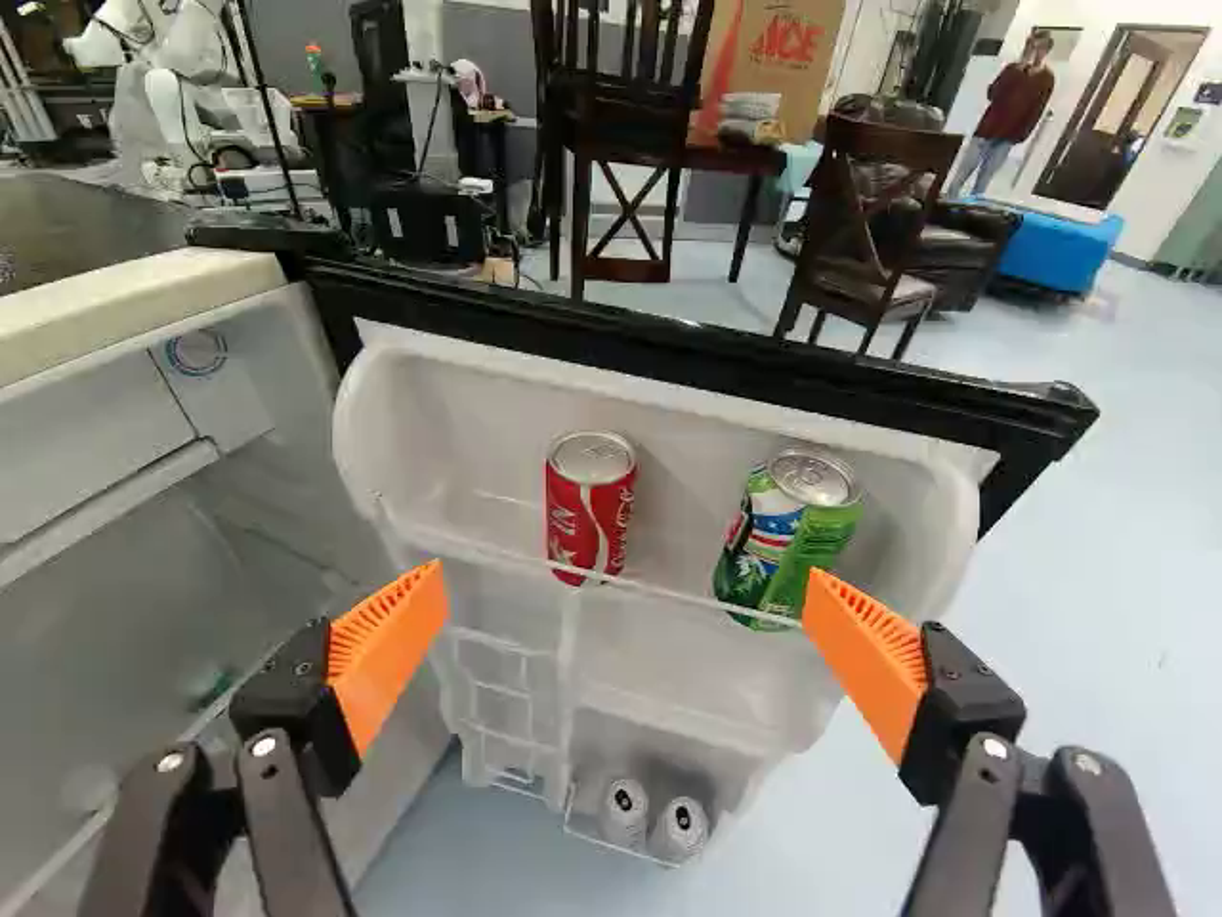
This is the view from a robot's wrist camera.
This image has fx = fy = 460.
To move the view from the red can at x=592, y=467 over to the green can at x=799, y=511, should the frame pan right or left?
Right

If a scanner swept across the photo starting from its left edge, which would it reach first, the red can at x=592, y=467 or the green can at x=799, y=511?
The red can

